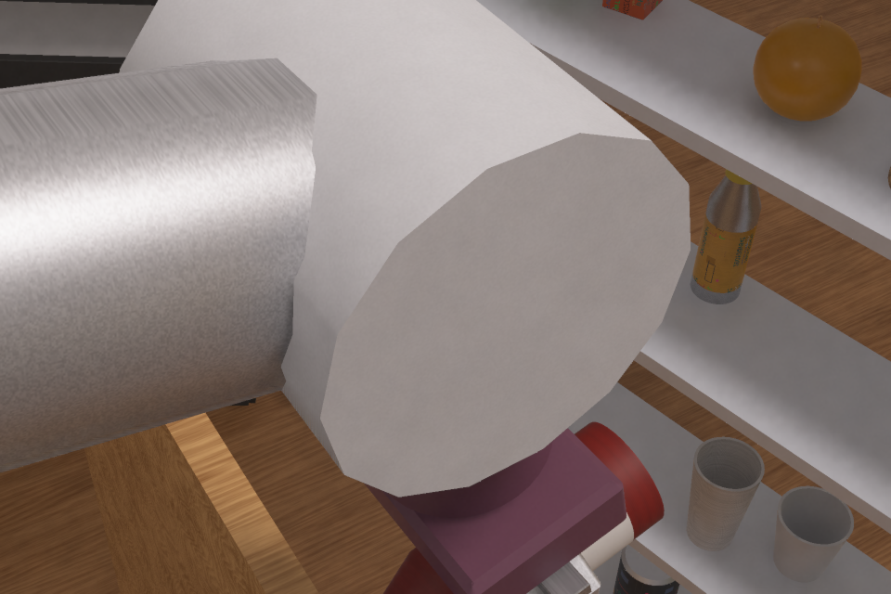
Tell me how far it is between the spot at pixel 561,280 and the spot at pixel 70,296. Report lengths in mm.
Estimated: 111mm.
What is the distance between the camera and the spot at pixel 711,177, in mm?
Looks like 2249mm.
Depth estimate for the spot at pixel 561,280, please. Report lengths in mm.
It's roughly 297mm from the lens.
